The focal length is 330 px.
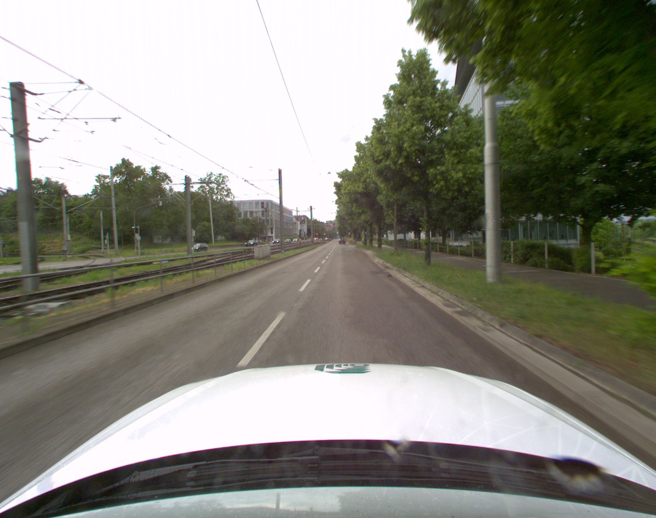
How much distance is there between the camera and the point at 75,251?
6248 cm

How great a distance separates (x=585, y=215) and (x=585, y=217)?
1536mm

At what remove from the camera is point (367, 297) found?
8667mm

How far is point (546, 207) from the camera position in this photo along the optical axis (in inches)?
512

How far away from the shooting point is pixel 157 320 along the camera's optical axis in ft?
22.0

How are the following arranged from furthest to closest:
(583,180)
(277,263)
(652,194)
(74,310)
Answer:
(277,263)
(652,194)
(583,180)
(74,310)

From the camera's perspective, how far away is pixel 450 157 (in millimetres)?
12545

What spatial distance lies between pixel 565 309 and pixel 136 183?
2566 inches

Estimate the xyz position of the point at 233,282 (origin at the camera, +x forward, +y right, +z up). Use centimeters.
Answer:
(1256, -351, -83)

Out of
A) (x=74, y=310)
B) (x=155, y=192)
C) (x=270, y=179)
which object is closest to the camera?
(x=74, y=310)

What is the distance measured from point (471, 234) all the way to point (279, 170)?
17.6 meters

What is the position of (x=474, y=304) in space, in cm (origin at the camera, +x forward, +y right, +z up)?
(645, 285, -86)

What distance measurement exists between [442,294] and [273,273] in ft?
29.8

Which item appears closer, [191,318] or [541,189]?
[191,318]

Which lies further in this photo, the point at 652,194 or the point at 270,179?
the point at 270,179

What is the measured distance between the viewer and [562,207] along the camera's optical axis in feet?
44.8

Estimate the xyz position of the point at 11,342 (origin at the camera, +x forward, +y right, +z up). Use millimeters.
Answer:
(4970, -4501, -1158)

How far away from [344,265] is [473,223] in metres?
10.6

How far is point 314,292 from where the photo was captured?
9.62 m

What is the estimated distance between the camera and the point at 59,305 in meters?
8.12

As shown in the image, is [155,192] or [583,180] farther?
[155,192]

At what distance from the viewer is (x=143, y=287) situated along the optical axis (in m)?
10.8

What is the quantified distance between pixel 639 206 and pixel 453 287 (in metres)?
11.1
